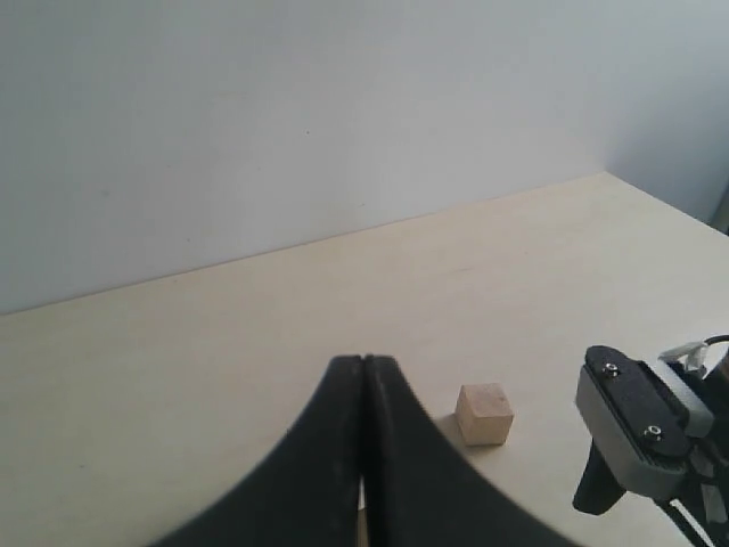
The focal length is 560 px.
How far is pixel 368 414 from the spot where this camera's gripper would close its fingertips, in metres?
0.023

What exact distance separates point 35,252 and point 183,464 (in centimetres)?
28.2

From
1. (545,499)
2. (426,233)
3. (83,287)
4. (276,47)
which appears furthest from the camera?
(426,233)

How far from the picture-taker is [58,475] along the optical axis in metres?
0.463

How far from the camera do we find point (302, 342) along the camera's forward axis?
0.616 m

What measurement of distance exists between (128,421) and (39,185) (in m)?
0.245

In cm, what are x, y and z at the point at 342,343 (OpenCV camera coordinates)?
(-2.2, 10.6, 62.0)

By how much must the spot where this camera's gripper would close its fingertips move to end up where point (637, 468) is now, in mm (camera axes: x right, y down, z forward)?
(129, 73, 149)

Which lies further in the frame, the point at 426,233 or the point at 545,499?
the point at 426,233

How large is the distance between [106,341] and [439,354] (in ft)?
1.161

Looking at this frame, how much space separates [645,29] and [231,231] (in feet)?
2.307

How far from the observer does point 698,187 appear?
1282 mm

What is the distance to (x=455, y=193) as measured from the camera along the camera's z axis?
2.856 feet

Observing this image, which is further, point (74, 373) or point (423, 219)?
point (423, 219)

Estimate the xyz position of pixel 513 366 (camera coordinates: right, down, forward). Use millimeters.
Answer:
(164, 129, 612)

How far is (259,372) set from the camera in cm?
57.4

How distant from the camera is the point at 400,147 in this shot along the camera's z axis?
0.762 metres

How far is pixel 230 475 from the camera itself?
0.477m

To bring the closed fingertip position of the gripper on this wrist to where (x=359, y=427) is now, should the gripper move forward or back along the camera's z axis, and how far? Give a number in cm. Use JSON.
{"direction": "back", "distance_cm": 2.5}

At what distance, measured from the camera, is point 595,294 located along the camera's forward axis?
734 millimetres

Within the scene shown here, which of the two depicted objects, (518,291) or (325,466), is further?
(518,291)

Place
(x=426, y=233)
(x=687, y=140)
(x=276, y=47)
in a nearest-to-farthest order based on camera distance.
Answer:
1. (x=276, y=47)
2. (x=426, y=233)
3. (x=687, y=140)

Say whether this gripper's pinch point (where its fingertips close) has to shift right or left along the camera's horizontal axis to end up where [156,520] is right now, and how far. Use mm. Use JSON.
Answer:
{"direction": "left", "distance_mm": 161}

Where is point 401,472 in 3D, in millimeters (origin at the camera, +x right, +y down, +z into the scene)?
(5, 30, 75)

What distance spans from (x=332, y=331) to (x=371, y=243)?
0.191m

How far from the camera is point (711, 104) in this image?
110.1cm

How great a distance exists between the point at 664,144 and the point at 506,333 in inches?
26.74
